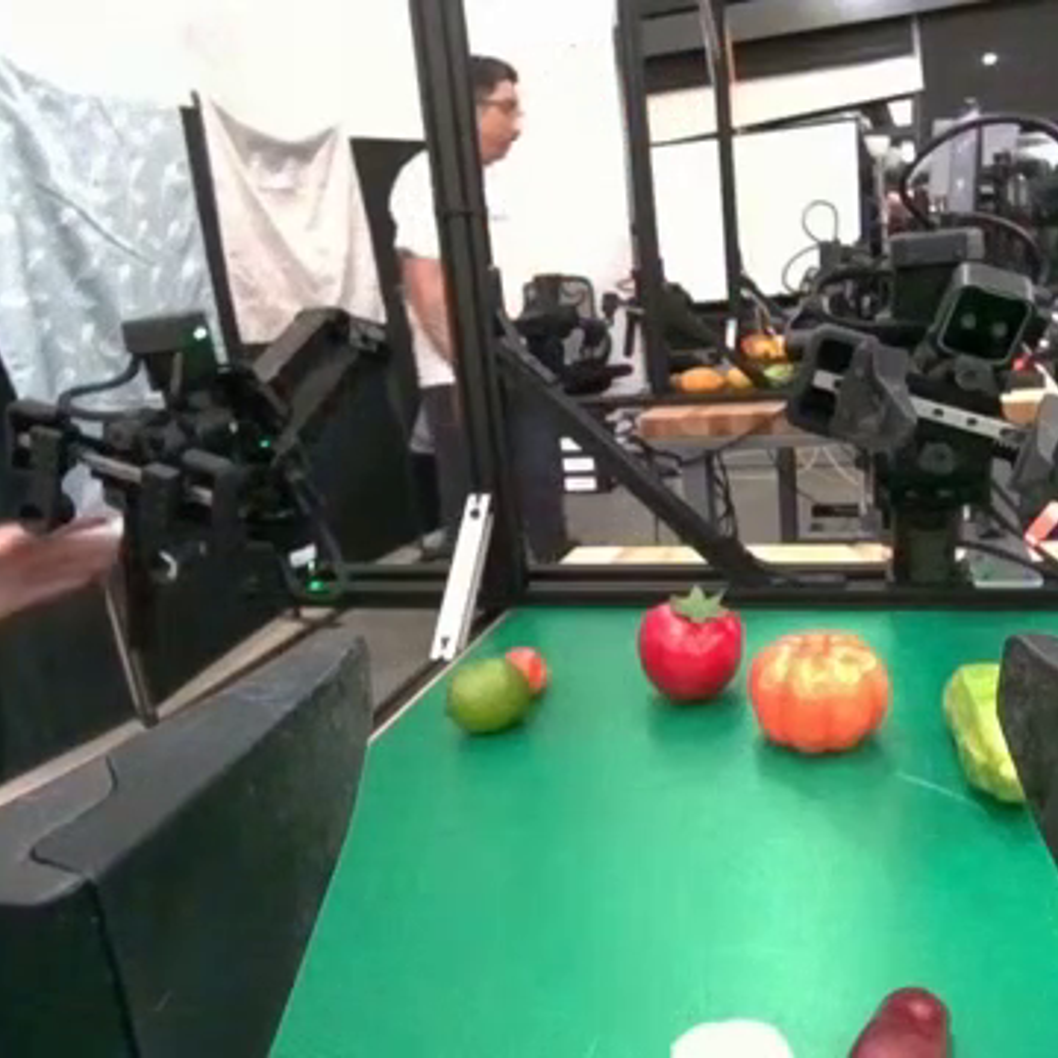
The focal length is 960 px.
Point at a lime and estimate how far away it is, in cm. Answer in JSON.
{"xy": [489, 692], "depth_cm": 62.1}
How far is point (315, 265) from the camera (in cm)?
335.6
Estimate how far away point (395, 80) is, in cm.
354.5
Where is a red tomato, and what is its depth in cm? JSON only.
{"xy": [692, 636], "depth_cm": 61.4}
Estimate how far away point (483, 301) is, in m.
0.799
